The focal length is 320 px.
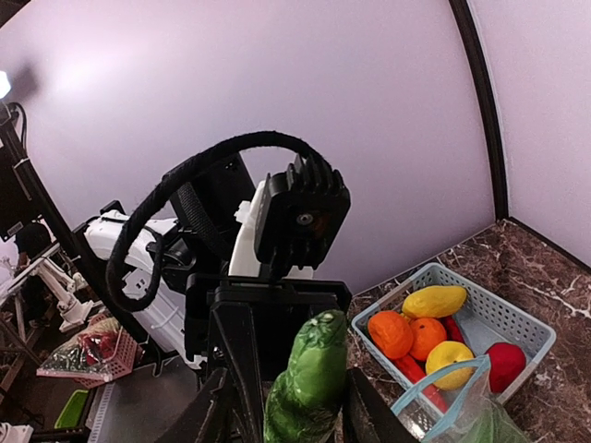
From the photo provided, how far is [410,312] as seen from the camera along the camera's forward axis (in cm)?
50.5

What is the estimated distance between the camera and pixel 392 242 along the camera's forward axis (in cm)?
73.0

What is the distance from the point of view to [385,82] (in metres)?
0.583

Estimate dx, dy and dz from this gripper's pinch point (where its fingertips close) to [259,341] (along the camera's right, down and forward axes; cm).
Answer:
(-1.7, 1.8, 8.3)

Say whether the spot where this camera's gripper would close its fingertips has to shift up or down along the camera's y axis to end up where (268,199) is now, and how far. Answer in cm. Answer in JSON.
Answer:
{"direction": "up", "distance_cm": 6.1}

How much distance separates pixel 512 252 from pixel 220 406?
2.416 feet

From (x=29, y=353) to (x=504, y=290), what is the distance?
12.870ft

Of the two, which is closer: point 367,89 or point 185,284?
point 185,284

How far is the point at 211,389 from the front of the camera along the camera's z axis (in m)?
0.076

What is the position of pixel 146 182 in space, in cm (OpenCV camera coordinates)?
(-28.4, -8.1, 59.3)

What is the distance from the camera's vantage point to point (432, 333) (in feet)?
1.493

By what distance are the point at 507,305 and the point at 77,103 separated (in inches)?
33.75

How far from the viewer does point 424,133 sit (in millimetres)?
637

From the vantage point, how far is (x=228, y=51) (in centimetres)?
52.1

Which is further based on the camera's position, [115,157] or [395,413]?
[115,157]

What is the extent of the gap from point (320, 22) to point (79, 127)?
518mm

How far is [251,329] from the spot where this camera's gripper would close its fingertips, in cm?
5.9

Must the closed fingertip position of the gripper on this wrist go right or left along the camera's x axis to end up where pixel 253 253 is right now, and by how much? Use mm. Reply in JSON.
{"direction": "left", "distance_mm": 19}

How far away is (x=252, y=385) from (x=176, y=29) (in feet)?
1.939

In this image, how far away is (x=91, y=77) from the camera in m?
0.491

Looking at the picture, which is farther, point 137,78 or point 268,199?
point 137,78

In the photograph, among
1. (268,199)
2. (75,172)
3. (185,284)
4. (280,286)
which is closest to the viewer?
(268,199)

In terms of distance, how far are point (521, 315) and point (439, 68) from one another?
0.521 m

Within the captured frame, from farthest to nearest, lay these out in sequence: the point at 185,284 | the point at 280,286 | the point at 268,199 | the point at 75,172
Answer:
the point at 75,172, the point at 185,284, the point at 280,286, the point at 268,199

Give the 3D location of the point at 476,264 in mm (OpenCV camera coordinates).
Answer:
(424, 94, 616)

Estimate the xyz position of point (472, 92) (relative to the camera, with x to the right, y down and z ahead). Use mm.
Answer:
(435, -304, 613)

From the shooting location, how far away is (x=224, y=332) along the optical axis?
14.5 centimetres
